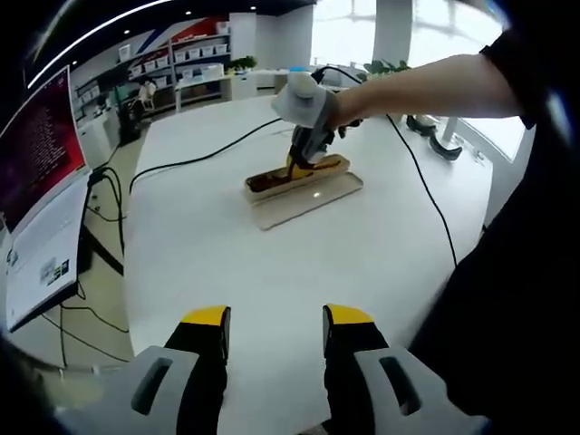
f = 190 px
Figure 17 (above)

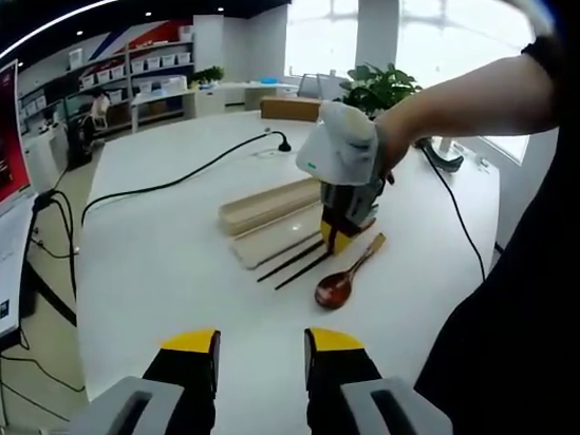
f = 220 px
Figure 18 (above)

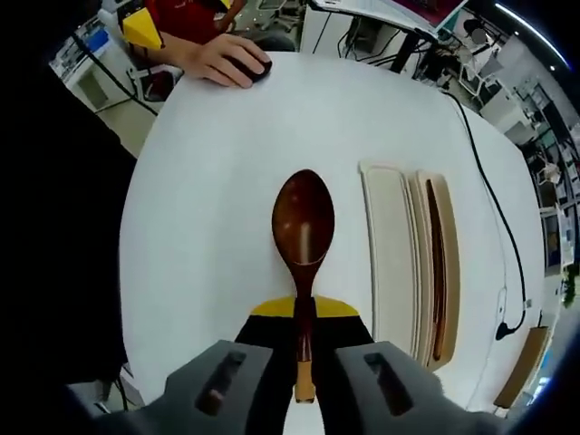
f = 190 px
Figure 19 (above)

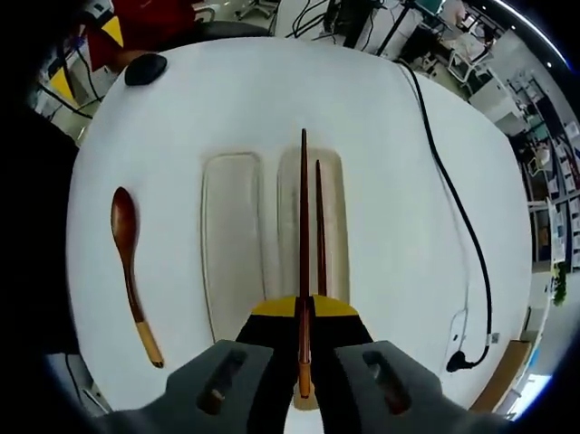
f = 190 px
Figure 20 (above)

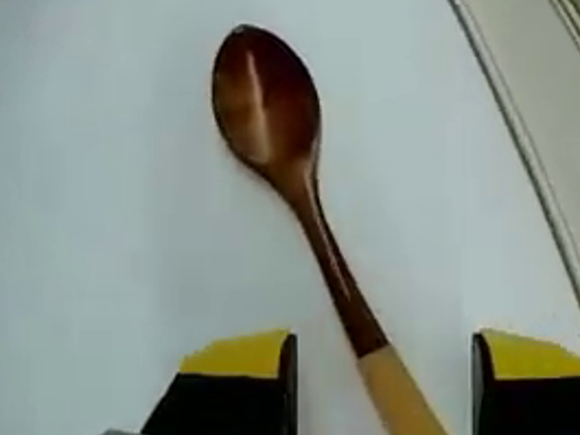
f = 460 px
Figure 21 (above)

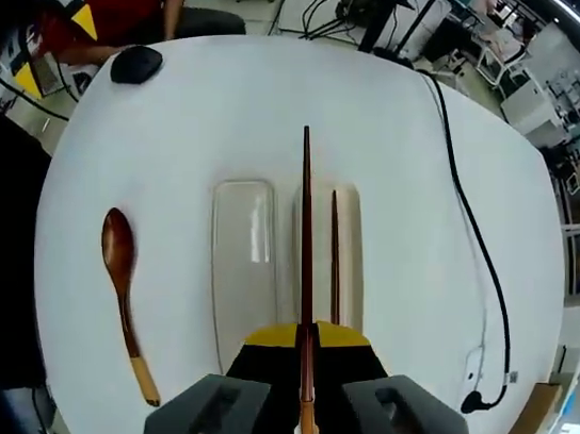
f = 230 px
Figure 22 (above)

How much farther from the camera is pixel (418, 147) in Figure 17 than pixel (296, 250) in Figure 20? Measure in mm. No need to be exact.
439
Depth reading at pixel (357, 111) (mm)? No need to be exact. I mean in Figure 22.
236
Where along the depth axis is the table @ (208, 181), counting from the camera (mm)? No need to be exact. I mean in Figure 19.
178
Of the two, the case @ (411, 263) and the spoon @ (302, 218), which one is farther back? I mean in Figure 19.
case
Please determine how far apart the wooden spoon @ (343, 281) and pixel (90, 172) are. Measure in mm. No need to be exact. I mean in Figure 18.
3450
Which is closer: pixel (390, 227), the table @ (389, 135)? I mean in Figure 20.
pixel (390, 227)
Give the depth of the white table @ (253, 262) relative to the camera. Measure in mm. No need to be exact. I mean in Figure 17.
261
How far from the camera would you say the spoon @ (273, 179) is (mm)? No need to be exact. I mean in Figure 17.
353
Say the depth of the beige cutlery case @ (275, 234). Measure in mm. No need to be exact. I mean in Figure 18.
335
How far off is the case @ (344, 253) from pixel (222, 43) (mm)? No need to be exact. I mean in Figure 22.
327
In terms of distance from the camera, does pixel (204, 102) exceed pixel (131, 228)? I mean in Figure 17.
Yes.
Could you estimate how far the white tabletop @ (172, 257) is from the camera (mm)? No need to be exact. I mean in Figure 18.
276
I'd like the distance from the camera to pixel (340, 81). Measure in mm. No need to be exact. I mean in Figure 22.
247
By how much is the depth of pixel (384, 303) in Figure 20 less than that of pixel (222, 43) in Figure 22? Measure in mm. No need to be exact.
90
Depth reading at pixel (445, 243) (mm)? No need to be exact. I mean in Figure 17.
283
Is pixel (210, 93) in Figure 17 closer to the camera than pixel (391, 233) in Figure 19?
No.
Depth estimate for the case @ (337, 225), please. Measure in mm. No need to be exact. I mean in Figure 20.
165
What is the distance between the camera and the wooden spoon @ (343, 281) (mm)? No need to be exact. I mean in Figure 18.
258
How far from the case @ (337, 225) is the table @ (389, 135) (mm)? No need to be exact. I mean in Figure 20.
135
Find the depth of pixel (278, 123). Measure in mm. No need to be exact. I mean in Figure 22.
215
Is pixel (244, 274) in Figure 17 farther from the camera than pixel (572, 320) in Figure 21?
Yes.
